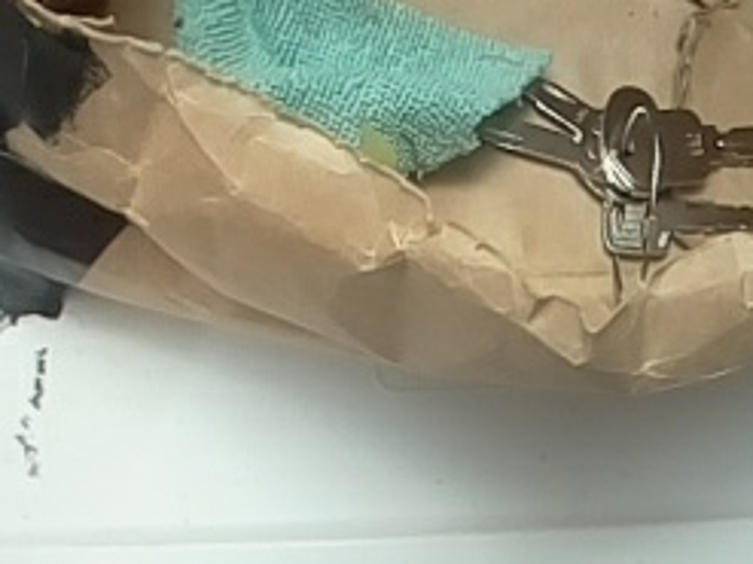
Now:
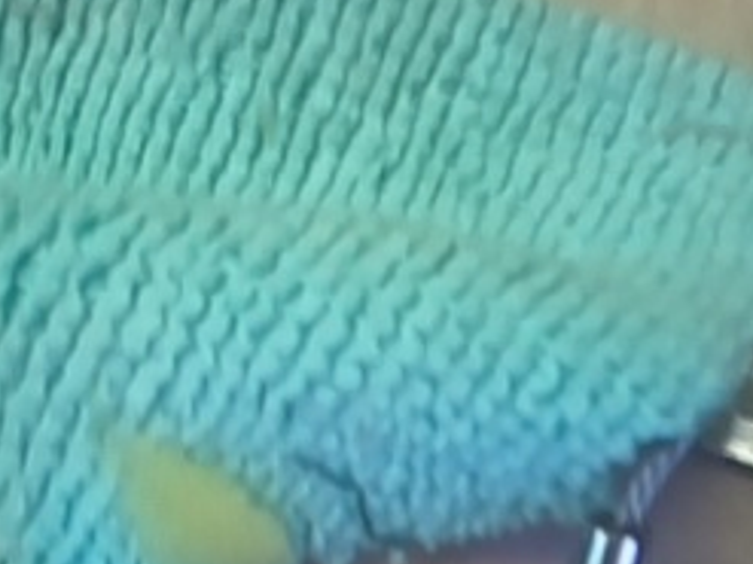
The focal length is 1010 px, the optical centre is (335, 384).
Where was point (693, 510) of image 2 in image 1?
[497, 164]
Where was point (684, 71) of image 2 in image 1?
[481, 41]
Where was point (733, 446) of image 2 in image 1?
[505, 143]
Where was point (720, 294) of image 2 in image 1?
[495, 89]
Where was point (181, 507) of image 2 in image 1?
[373, 149]
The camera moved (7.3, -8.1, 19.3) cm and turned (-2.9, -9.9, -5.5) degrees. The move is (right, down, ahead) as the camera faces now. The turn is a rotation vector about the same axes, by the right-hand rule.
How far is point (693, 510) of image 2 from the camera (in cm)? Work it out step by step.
In image 1: (497, 164)
Lens distortion: small
Without the rotation = (497, 164) rotated by (2.9, 9.9, 5.5) degrees = (711, 124)
Shift in y = 124 - 510 = -386 px
Pixels from centre = 124 - 384 = -260 px
Depth = (focal length · move down - pixels from centre · move ahead) / shift = (1010 · (-8.1) - (-260) · 19.3) / (-386) = (-8181 - (-5018)) / (-386) = -3163 / (-386) = 8.2 cm
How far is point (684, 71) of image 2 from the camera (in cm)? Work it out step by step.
In image 1: (481, 41)
Lens distortion: small
Without the rotation = (481, 41) rotated by (2.9, 9.9, 5.5) degrees = (708, -9)
Shift in y = -9 - 71 = -80 px
Pixels from centre = -9 - 384 = -393 px
Depth = (focal length · move down - pixels from centre · move ahead) / shift = (1010 · (-8.1) - (-393) · 19.3) / (-80) = (-8181 - (-7584.9)) / (-80) = -596.1 / (-80) = 7.5 cm
